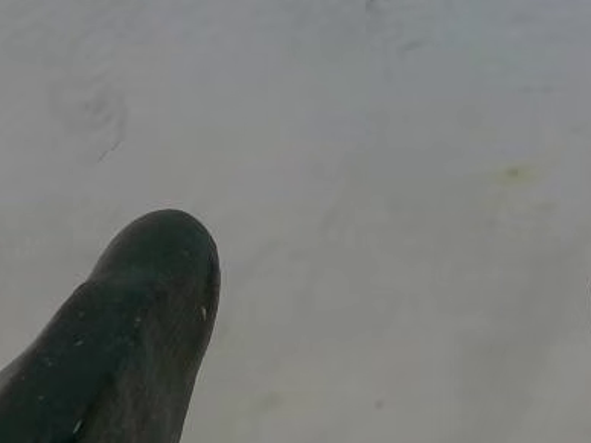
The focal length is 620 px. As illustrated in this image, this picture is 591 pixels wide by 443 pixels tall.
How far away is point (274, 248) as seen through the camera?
38.0 centimetres

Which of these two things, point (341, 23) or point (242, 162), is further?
point (242, 162)

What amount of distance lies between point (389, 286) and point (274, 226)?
99 millimetres

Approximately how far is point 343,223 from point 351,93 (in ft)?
0.29

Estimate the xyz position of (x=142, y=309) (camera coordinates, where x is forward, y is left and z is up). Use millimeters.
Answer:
(74, 17, -10)

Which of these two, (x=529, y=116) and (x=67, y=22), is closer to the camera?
(x=67, y=22)

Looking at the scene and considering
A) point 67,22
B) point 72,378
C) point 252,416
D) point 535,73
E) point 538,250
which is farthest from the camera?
point 252,416

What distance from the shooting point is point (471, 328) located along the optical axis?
0.46 m

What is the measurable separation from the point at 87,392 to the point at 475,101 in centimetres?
30.6

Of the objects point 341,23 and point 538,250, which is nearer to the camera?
point 341,23

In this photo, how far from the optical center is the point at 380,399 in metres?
0.51

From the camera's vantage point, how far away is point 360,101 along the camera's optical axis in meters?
0.32

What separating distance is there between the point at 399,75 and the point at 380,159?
5.2 cm

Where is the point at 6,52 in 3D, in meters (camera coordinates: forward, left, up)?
(0.285, 0.124, 0.073)

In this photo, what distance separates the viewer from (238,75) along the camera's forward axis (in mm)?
305

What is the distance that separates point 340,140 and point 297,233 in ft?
0.22

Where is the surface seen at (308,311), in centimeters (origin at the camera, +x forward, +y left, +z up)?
(42.0, -1.0, -6.1)

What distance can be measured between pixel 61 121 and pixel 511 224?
273 mm

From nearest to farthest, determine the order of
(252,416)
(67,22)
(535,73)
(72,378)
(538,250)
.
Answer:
(72,378) < (67,22) < (535,73) < (538,250) < (252,416)

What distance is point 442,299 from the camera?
43.5cm

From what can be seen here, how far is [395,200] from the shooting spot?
36.9 cm

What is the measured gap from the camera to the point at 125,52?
291 millimetres

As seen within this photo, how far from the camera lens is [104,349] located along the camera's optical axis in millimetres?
67
